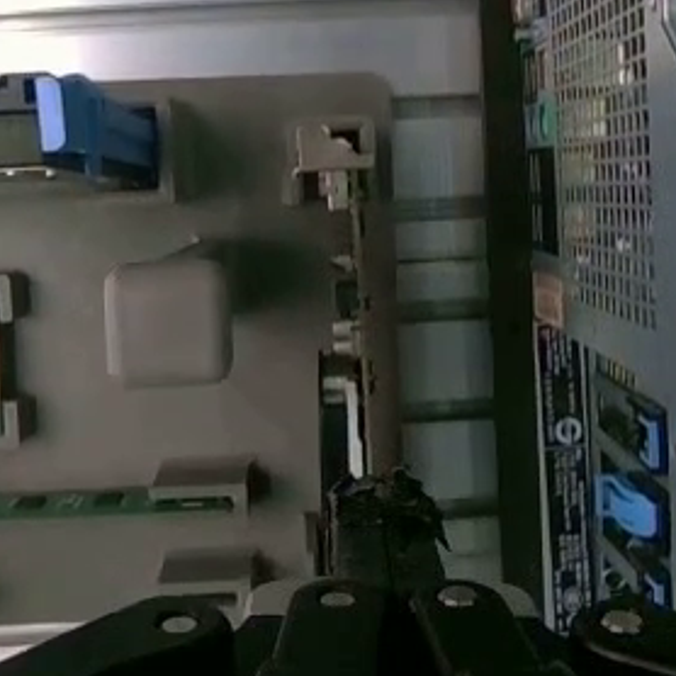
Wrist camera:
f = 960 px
Q: How far should the jaws open to grab the plain grey block at (169, 307) (m)? Format: JSON
A: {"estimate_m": 0.029}
Q: How far does the camera sit from the plain grey block at (169, 307) (m)? Format: JSON
A: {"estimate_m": 0.227}
